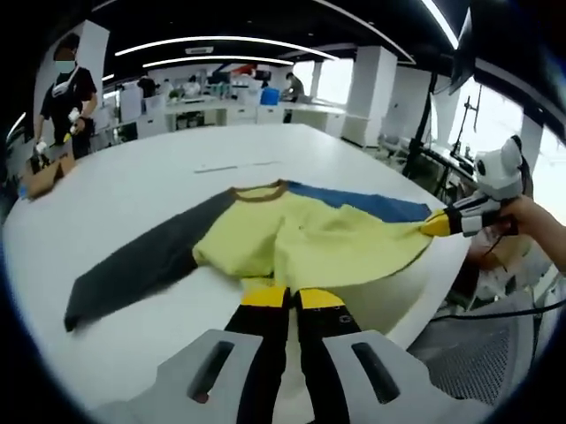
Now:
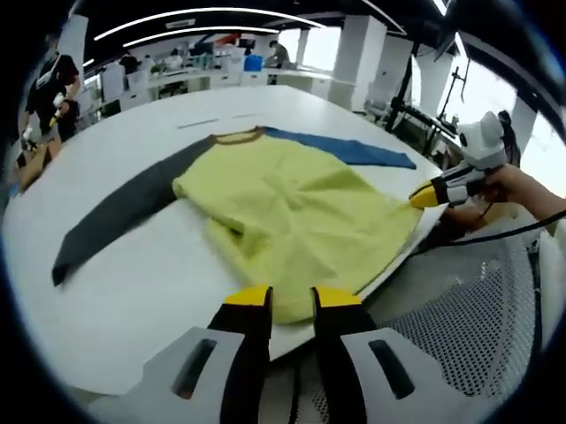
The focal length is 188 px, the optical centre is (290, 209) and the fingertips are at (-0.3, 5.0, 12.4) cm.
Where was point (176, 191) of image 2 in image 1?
[197, 259]
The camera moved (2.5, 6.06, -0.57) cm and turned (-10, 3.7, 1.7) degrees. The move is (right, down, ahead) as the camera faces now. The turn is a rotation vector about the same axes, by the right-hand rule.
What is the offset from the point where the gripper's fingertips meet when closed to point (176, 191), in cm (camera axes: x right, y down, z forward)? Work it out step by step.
Match in image 1: (197, 259)
Lens distortion: too large to triangulate
Depth by eye: about 25.0 cm
Right of the camera: about -17.5 cm
Down from the camera: about -2.8 cm
From the fingertips = (right, down, depth) - fingertips = (-17.5, -2.8, 25.0) - (-0.3, 5.0, 12.4) = (-17.2, -7.8, 12.6) cm
Between the fingers? no
